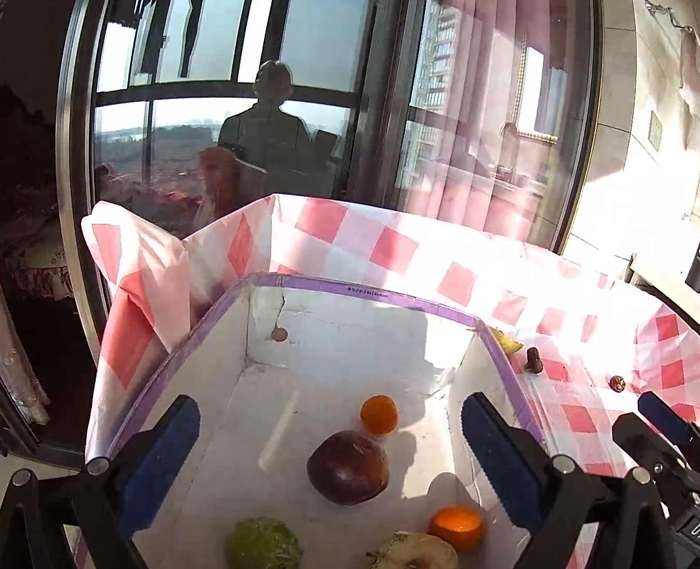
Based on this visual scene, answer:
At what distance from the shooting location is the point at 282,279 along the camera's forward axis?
310mm

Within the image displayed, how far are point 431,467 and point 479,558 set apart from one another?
0.11 m

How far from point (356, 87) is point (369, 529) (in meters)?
0.58

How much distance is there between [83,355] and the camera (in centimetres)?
104.0

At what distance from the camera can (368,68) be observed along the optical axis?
440 mm

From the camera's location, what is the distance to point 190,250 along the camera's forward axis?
22.3 centimetres

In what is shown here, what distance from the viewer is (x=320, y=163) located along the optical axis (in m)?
0.52

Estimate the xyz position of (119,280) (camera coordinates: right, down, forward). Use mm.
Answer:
(-131, -5, 151)

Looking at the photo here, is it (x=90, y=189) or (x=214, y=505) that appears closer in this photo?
(x=214, y=505)

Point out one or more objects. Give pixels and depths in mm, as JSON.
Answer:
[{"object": "dark red apple", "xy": [347, 467], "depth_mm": 203}]

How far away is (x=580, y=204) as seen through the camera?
63.1cm

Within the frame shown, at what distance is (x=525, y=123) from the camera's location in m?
0.59

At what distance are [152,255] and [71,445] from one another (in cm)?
114.4

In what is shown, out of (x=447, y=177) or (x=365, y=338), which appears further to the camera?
(x=447, y=177)

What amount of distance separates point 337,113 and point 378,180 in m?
0.14

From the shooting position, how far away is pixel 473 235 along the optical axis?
447 millimetres

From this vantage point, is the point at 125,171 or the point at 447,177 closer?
the point at 125,171

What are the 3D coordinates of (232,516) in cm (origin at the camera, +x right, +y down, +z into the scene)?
(-9.1, 18.3, 19.4)
